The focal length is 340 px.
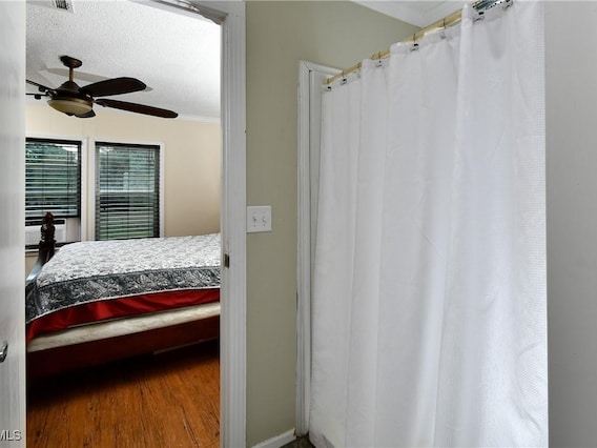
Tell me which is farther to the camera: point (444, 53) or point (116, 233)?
point (116, 233)

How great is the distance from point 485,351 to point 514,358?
71mm

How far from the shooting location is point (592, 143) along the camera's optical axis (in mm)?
528

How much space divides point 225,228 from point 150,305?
1.45m

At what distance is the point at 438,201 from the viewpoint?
1105 mm

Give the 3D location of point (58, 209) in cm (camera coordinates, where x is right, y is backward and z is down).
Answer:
(-309, -421, -18)

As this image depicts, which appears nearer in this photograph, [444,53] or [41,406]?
[444,53]

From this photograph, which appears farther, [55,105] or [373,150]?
[55,105]

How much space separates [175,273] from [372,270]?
1803 millimetres

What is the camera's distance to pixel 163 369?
8.42ft

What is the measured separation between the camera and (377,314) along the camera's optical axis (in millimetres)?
1311

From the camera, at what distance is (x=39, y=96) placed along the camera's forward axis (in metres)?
2.36

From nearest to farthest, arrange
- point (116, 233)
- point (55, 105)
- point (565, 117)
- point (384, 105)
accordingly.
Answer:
point (565, 117), point (384, 105), point (55, 105), point (116, 233)

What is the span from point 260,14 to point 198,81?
216 cm

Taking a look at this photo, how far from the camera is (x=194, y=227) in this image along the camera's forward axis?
512 centimetres

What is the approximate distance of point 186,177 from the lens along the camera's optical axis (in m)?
5.04

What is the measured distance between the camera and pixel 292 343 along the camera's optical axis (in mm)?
1646

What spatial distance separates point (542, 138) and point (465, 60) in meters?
0.31

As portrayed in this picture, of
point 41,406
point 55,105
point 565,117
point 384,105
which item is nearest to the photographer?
point 565,117

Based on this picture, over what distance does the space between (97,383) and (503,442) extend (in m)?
2.52

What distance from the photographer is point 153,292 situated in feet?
8.22

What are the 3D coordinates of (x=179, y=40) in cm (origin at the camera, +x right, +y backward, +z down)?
(-89, -248, -137)

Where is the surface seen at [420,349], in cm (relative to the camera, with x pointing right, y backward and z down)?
(41, -115, 42)
